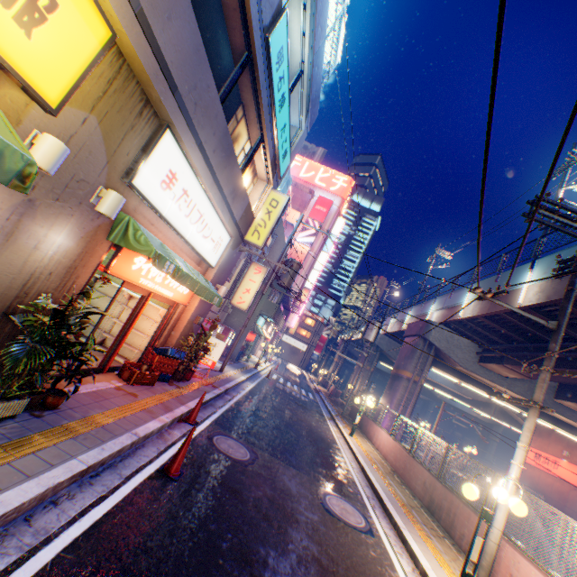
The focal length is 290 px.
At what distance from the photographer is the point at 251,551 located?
14.2 ft

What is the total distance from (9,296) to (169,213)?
3.30 m

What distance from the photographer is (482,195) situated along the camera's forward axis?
3.68 m

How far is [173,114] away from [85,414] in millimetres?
5669

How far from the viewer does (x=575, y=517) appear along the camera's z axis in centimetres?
2244

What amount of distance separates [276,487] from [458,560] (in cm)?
496

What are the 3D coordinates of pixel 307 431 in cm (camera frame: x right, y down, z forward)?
(88, 647, 1306)

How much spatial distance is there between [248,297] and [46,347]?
15.3 meters

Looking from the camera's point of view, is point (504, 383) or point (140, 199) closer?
point (140, 199)

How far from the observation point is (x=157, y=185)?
5.80m

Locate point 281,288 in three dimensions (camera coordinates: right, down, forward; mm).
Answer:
(-551, 37, 23500)

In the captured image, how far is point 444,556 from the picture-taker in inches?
271

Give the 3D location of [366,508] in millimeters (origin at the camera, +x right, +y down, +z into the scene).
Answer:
(2160, 6082, 7992)

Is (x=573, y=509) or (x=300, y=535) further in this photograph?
(x=573, y=509)

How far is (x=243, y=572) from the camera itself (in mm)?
3900

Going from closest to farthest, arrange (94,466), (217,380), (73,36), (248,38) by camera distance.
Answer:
(73,36)
(94,466)
(248,38)
(217,380)

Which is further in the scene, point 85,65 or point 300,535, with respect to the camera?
point 300,535

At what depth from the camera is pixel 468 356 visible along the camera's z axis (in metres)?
20.8

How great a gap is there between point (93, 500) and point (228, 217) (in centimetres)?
758

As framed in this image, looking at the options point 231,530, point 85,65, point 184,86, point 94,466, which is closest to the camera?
point 85,65

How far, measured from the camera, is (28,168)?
279 cm

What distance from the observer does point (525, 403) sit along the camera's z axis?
22.9 ft

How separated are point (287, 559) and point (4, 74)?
7366 mm
